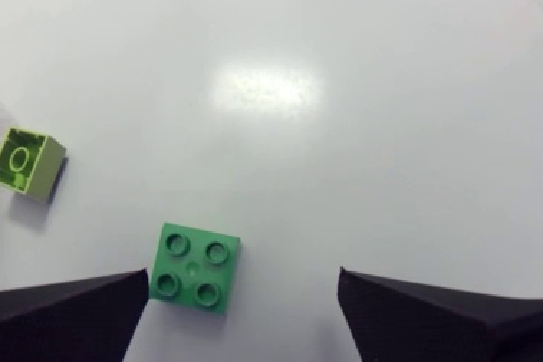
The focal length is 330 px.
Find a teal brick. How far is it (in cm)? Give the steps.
Pixel: (196, 253)
Edge pixels: (155, 259), (233, 277)
Size in pixels = √((233 − 155)² + (277 − 259)²) = 80 px
Physical size ≈ 3.2 cm
Depth = focal length × physical size / size in pixels = 330 × 3.2 / 80 = 13.2 cm
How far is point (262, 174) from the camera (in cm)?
15.2
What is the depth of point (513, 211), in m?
0.141
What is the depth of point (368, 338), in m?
0.084
